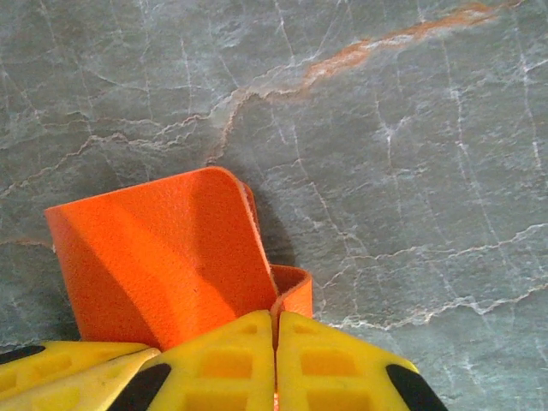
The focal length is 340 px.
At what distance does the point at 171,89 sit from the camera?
0.11 meters

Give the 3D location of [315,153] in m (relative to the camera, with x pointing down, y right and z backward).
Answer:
(-0.015, 0.012, -0.104)

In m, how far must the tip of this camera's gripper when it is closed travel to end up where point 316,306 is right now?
0.02

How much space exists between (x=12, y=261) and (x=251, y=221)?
4.04 inches

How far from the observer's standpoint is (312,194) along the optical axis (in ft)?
0.35

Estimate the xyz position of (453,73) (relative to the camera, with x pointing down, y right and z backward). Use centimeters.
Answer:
(-3.7, 5.0, -9.5)

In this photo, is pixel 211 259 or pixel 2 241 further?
pixel 2 241

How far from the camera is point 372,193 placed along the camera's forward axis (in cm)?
10.3

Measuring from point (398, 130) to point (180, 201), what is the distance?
0.219 ft

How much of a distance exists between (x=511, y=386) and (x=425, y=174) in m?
0.07

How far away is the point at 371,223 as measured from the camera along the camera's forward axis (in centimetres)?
10.5

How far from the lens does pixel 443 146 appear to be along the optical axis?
98mm

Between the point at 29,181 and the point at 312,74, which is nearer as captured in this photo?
the point at 312,74

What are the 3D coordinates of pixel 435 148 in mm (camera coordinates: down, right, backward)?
(-16, 47, -99)

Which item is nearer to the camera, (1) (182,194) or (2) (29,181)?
(1) (182,194)

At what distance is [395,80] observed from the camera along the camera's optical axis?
97mm

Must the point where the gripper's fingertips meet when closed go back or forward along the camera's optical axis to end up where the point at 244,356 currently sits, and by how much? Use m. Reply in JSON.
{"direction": "back", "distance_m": 0.023}

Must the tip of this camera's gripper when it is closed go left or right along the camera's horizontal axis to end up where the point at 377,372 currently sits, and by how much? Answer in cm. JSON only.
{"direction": "right", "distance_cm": 1.8}

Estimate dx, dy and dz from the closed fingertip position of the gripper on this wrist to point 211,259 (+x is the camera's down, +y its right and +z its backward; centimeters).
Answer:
(-1.9, -1.9, -0.3)

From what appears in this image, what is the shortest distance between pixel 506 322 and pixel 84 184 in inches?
5.79

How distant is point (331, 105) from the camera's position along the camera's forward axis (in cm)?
10.1

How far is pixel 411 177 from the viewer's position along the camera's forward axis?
0.10m

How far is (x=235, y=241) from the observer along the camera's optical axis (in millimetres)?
94

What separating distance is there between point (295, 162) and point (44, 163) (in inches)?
3.55

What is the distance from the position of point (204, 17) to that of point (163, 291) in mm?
85
